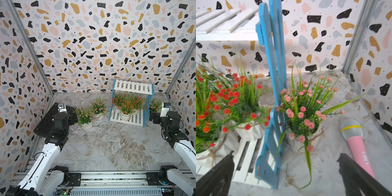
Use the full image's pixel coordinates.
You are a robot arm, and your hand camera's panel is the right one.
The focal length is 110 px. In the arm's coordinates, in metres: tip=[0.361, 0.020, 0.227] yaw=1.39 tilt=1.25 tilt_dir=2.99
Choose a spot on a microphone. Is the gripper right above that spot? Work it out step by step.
Microphone: pixel (356, 146)
Going straight down, the gripper lands at: (295, 193)
Offset right in the image ≈ 0.153 m
Offset up in the image ≈ 0.081 m
Image right, in the arm's axes = (cos(yaw), sin(yaw)) = (cos(1.39), sin(1.39)) = (0.180, 0.984)
Image up, in the arm's axes = (-sin(yaw), cos(yaw)) = (-0.984, 0.180)
Move = offset right * image right + offset up * image up = 0.153 * (0.180, 0.984) + 0.081 * (-0.984, 0.180) = (-0.052, 0.165) m
Goal = tip + move = (0.361, 0.020) + (-0.052, 0.165) = (0.309, 0.185) m
Distance to move = sqrt((-0.052)^2 + 0.165^2) = 0.173 m
Lined up (within 0.02 m)? 0.173 >= 0.02, so no
